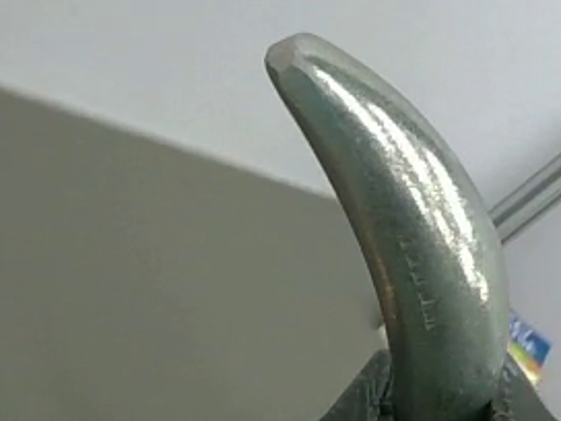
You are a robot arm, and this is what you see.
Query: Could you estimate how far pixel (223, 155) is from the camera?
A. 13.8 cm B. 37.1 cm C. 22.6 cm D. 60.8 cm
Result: D.
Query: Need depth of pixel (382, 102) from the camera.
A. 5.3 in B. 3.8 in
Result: B.
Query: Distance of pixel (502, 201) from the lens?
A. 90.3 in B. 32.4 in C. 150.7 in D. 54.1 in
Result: B.
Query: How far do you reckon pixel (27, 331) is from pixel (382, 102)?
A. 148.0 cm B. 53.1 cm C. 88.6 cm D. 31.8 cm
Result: D.
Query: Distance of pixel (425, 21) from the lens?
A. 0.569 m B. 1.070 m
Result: A.
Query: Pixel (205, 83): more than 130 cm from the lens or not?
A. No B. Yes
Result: A.
